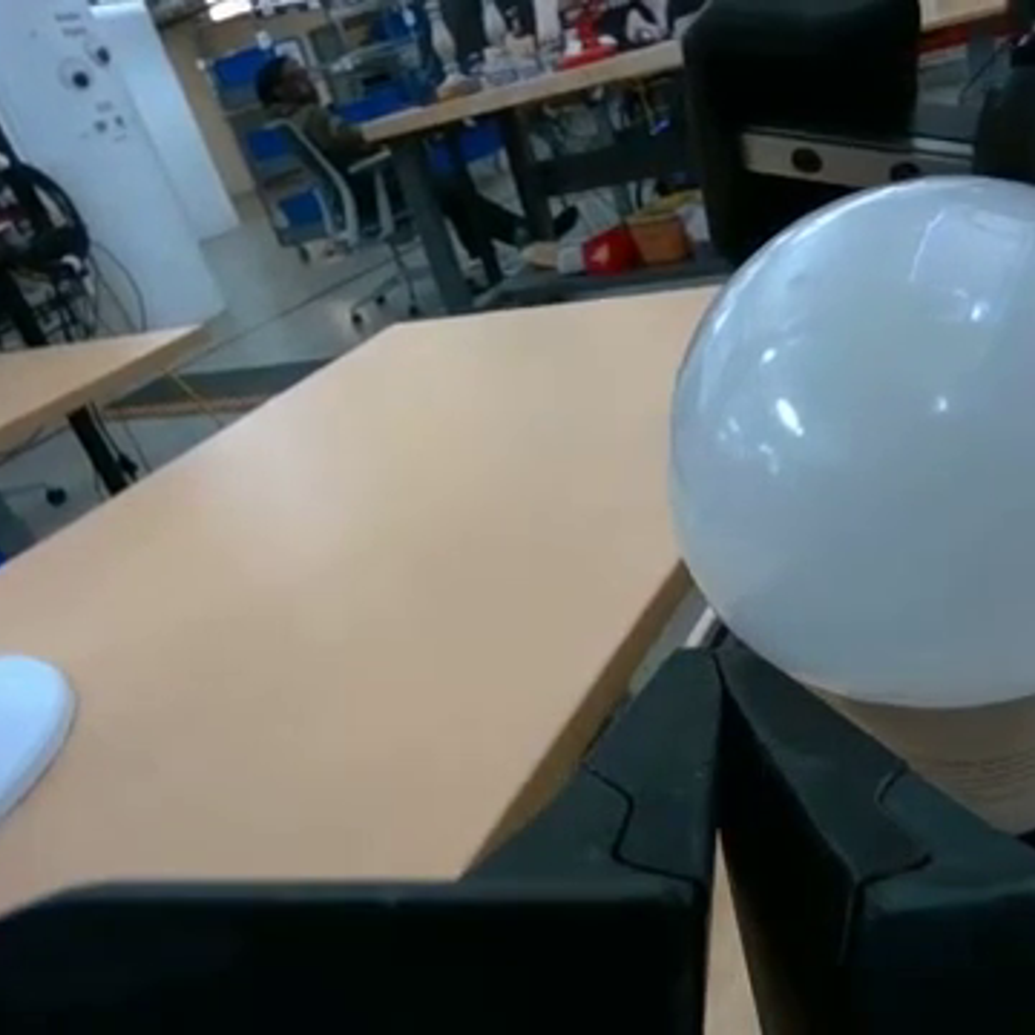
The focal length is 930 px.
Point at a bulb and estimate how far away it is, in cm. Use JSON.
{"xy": [955, 447], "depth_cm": 10.6}
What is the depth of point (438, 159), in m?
3.208
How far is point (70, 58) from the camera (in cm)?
454.8
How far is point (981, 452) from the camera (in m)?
0.106
